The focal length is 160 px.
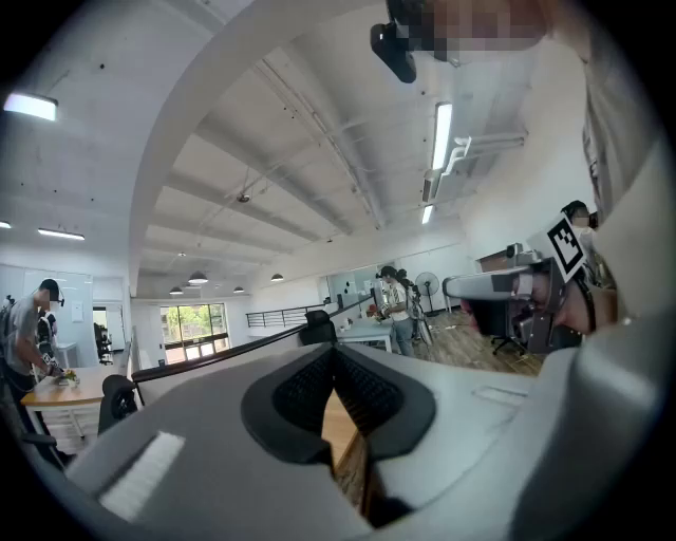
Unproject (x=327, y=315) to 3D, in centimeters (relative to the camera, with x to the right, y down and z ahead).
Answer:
(-8.6, 55.5, 182.2)

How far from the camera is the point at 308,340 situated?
1532 millimetres

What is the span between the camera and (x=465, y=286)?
0.464ft

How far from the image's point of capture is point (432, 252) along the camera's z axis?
4.732m

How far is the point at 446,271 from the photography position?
4576mm

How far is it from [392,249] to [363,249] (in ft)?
3.045

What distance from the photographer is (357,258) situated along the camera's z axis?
516.8 cm

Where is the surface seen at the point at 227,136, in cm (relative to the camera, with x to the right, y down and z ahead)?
(-151.7, -185.8, 160.3)

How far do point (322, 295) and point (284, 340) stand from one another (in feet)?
13.154

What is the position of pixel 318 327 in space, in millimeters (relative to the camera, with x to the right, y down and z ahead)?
(-184, 646, 1680)

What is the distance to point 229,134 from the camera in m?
1.591

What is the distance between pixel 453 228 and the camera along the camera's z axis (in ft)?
14.957

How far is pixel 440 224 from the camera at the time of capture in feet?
15.356

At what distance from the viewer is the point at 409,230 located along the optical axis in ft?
16.096
